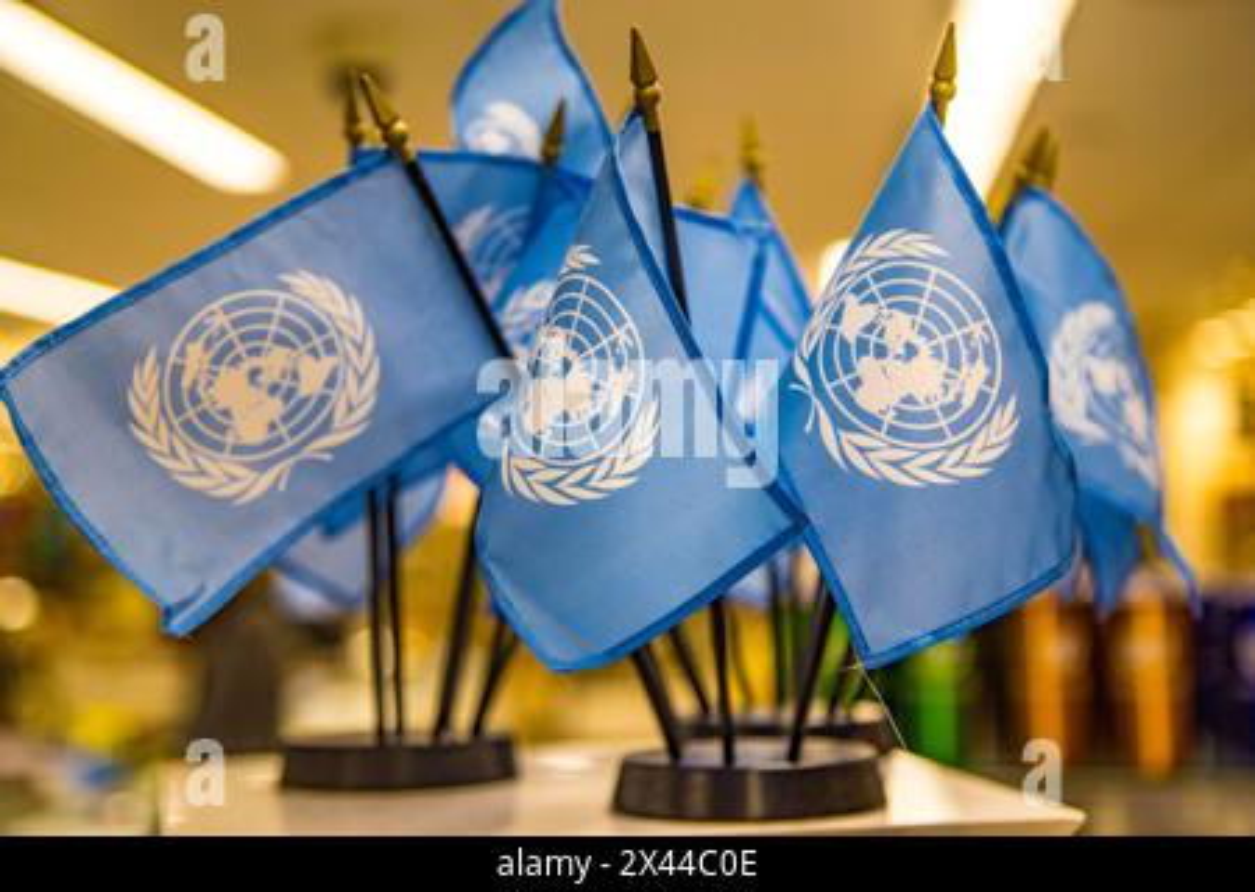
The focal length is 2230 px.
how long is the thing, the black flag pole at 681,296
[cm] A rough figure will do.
25 cm.
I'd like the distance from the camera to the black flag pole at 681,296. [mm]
782 mm.
